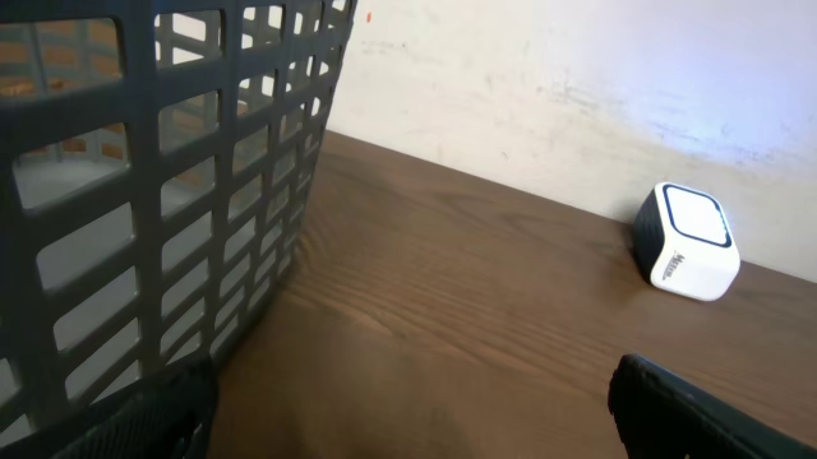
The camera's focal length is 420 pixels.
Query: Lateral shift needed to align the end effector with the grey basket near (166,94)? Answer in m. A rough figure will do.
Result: My estimate is 0.06m left.
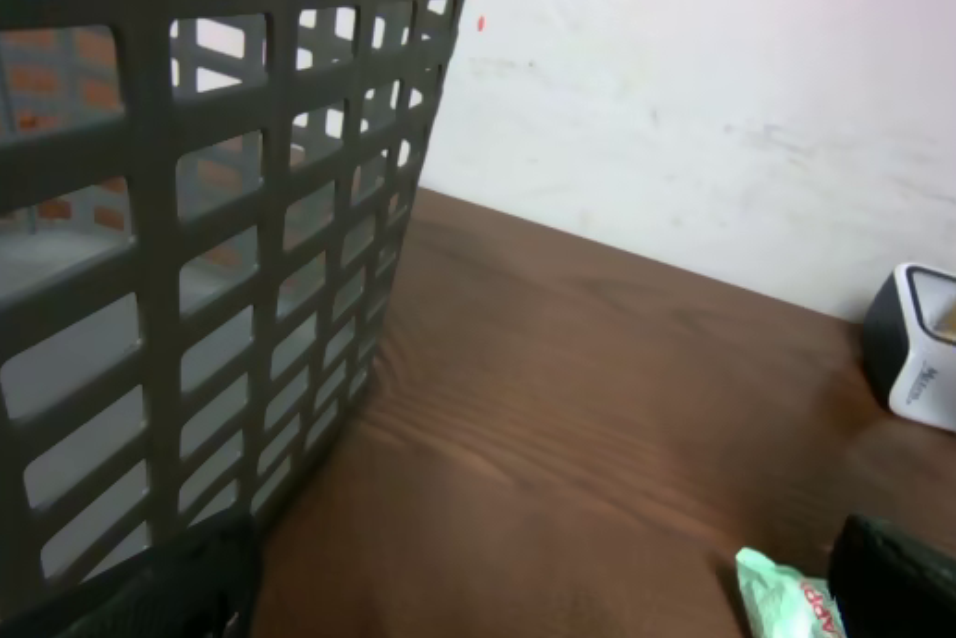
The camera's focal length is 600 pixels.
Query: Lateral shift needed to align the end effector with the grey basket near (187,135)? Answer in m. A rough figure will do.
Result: My estimate is 0.06m left.
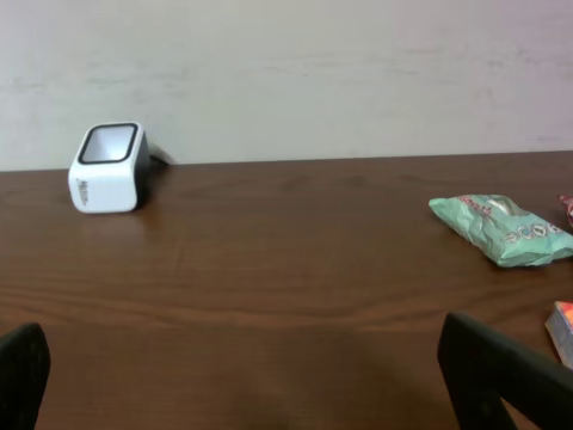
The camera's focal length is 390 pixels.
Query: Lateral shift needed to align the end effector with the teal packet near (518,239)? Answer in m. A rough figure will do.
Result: My estimate is 0.25m right.
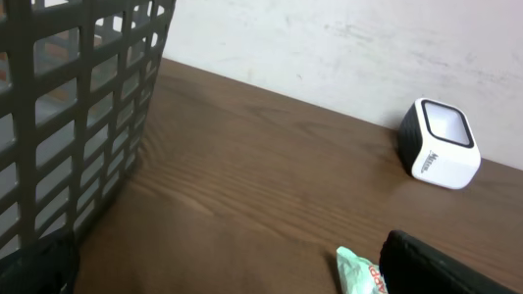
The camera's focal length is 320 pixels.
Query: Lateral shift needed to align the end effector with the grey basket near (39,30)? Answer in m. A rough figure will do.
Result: My estimate is 0.06m left.
